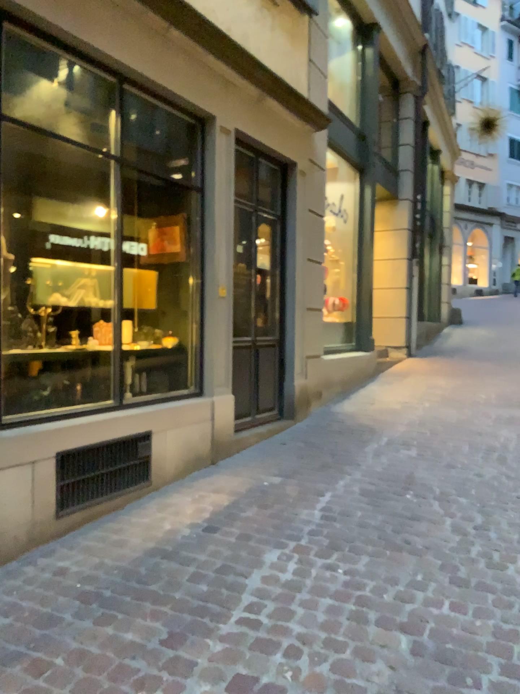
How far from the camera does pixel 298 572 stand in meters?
2.60

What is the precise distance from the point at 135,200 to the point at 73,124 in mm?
1155

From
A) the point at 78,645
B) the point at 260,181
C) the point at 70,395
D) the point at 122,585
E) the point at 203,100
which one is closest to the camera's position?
the point at 78,645

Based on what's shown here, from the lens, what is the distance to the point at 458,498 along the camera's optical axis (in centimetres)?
343

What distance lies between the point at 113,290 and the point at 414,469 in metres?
2.31

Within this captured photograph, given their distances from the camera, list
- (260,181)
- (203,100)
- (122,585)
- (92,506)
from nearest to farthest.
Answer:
(122,585) → (92,506) → (203,100) → (260,181)

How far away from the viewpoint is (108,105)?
3457 mm

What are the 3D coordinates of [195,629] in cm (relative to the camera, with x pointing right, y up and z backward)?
(-24, -108, -218)

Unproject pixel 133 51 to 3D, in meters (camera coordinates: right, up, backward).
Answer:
(-0.73, 1.67, -3.39)

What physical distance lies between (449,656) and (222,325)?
8.93 ft

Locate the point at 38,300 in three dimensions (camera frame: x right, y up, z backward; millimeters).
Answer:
(-1288, 224, -3395)

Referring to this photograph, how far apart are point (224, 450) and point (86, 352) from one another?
1.34 m

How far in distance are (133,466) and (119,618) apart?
1297mm

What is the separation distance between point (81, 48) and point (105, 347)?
1652mm

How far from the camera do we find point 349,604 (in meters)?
2.33

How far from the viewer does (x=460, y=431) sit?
4.86 metres

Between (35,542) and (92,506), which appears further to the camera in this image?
(92,506)

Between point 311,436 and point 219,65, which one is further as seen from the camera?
point 311,436

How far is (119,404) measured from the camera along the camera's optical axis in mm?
3512

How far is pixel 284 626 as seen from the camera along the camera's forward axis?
7.19 feet

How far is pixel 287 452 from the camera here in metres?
4.43

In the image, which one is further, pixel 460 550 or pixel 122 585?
pixel 460 550

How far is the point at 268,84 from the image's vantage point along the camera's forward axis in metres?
4.60
